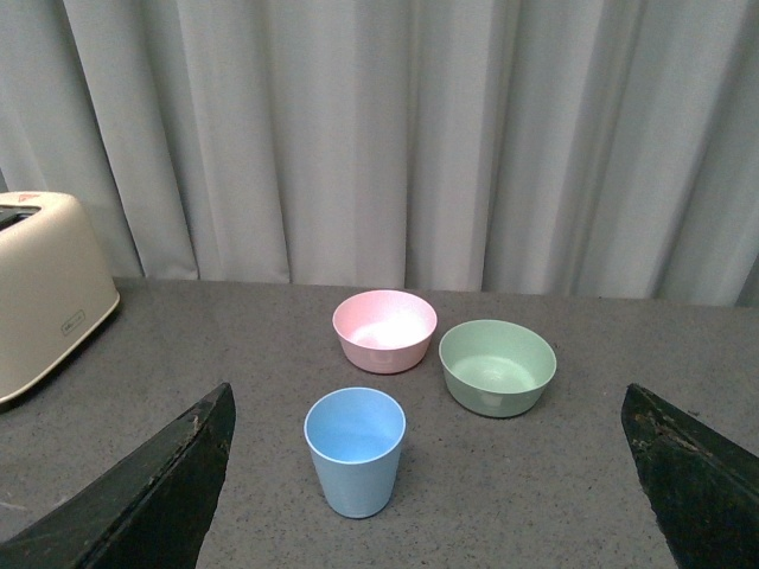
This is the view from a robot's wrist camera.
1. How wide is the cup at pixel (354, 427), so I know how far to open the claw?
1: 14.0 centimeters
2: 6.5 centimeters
2
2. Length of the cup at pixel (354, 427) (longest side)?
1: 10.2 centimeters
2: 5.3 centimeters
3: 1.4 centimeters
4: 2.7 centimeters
1
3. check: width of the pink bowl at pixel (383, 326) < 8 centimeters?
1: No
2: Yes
1
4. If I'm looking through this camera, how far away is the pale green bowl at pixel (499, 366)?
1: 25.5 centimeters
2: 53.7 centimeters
2
